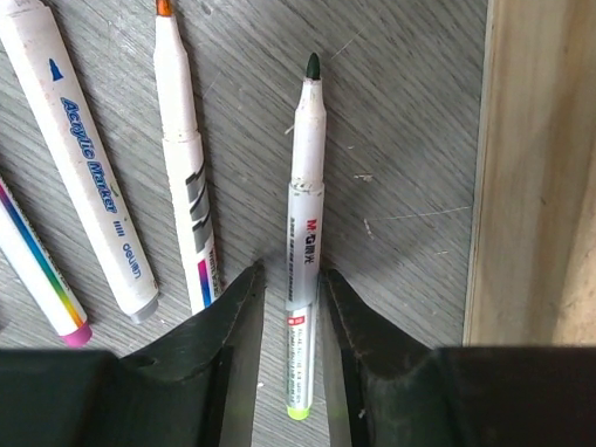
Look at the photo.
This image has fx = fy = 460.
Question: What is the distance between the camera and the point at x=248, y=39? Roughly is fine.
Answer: roughly 0.11 m

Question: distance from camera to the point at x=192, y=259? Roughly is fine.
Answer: roughly 0.13 m

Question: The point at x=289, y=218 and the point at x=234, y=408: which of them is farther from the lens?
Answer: the point at x=289, y=218

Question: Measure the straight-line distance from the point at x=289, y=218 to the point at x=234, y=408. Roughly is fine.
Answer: roughly 0.06 m

